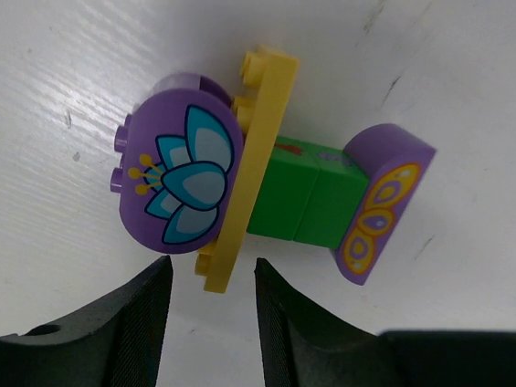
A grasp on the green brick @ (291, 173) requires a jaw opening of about 0.02 m.
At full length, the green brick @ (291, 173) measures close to 0.03 m.
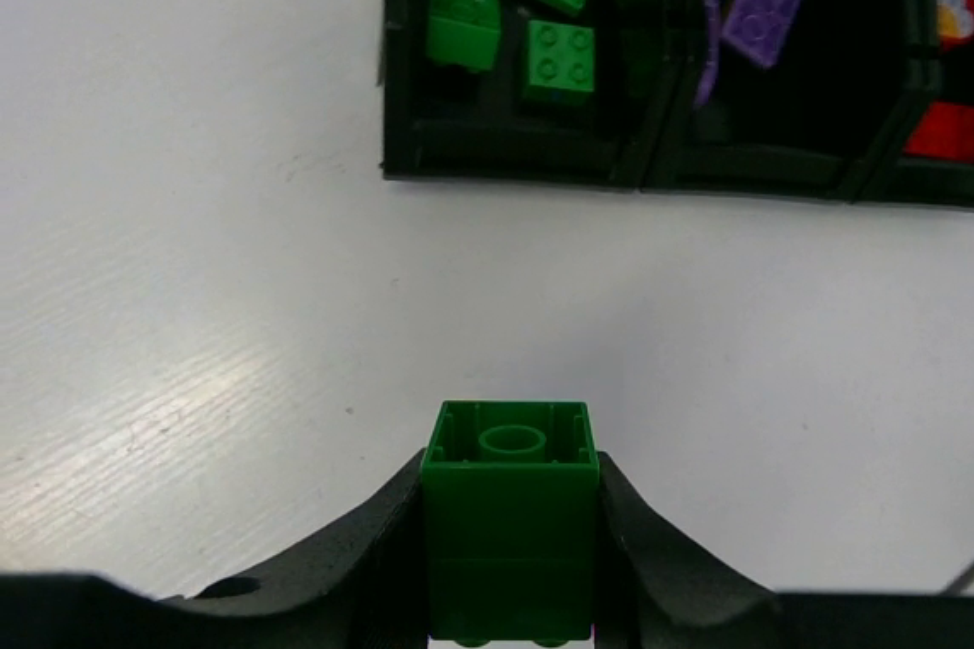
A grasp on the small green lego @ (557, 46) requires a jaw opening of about 0.03 m.
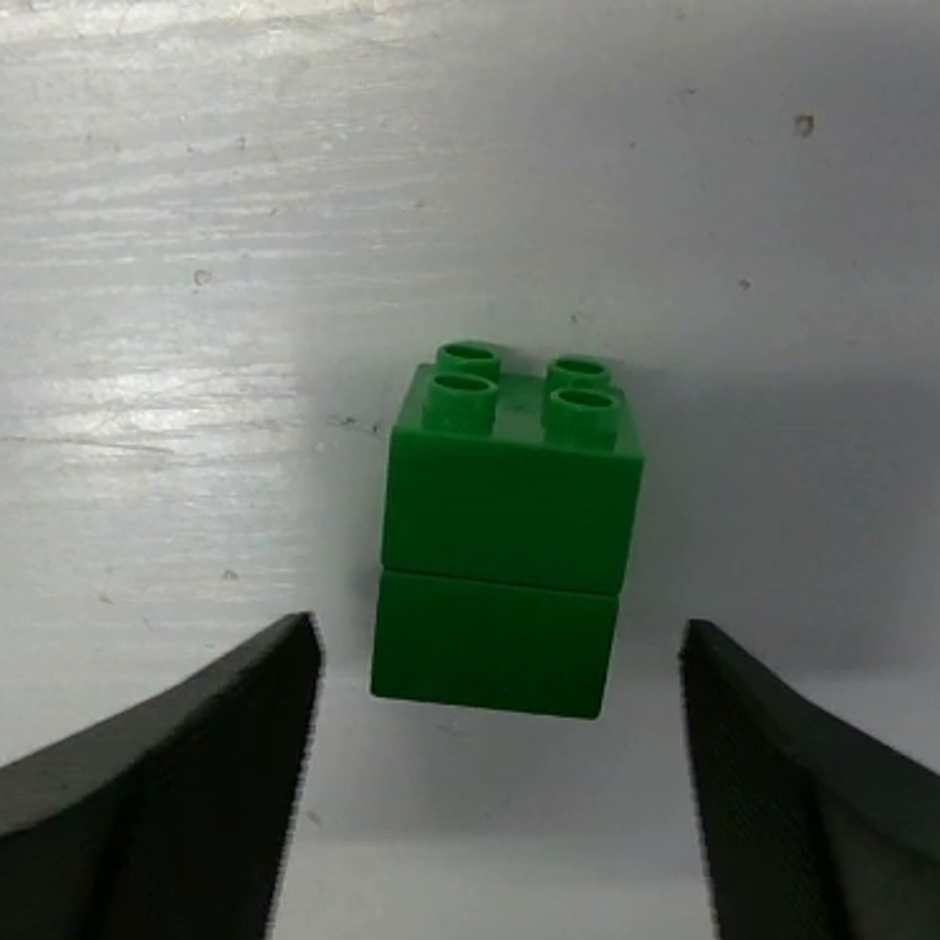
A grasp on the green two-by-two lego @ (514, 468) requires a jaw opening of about 0.03 m.
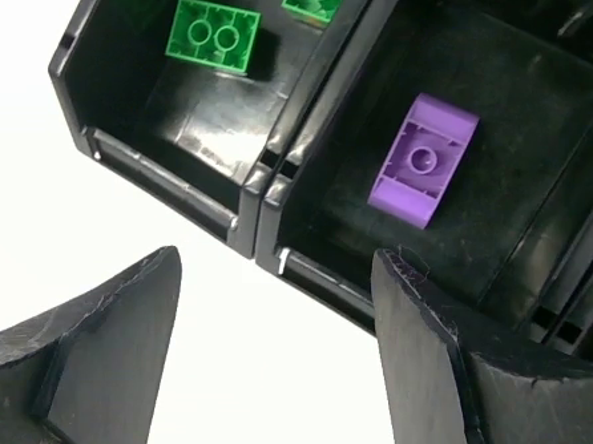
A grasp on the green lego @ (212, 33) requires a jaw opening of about 0.03 m.
